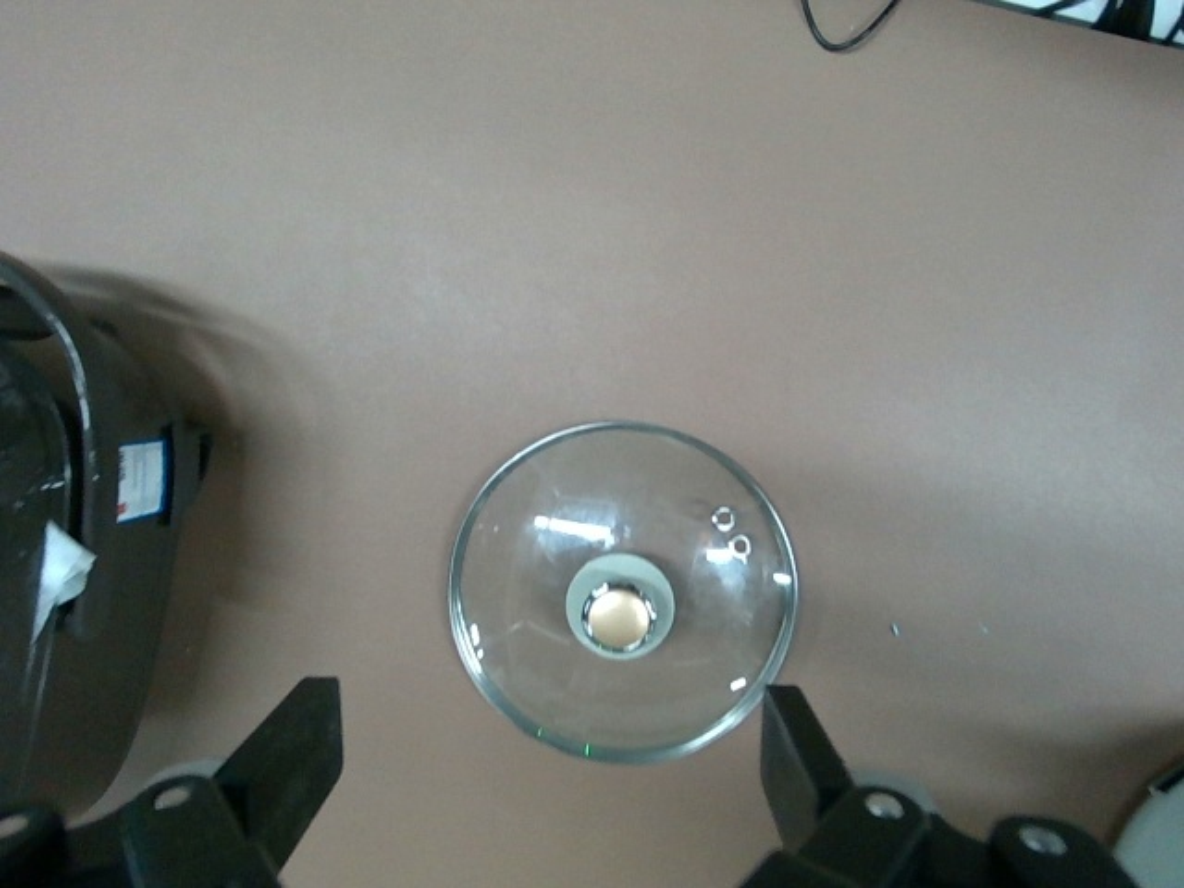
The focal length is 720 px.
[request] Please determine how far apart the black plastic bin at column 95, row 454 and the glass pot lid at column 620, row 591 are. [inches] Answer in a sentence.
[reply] Taking depth into account, the black plastic bin at column 95, row 454 and the glass pot lid at column 620, row 591 are 11.7 inches apart.
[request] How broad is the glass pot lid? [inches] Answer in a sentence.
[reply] The width across the glass pot lid works out to 9.6 inches.
